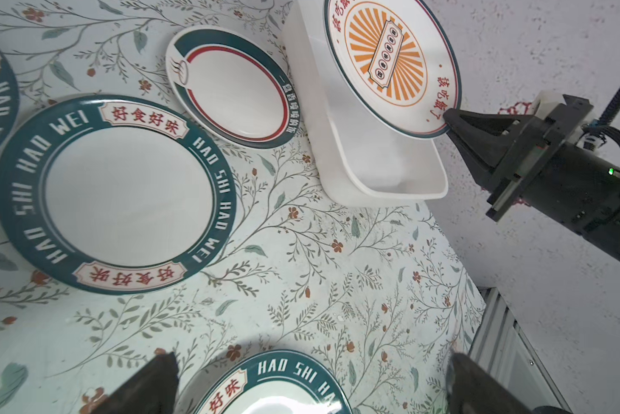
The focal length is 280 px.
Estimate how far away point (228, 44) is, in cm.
40.1
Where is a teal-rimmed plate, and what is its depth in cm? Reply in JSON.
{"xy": [115, 189], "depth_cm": 25.5}
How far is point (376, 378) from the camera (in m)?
0.348
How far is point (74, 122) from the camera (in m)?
0.255
